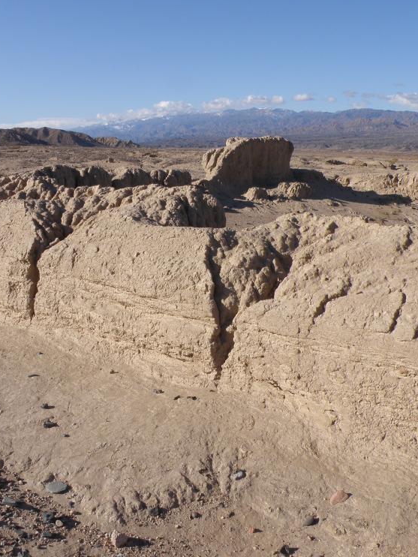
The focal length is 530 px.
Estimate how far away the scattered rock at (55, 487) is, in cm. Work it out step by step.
Endpoints: (45, 487), (69, 487)
Real span: about 17.1 cm
Span in pixels = 69 - 45 = 24 px
Depth = focal length * real span / span in pixels = 530 * 17.1 / 24 = 377.6 cm
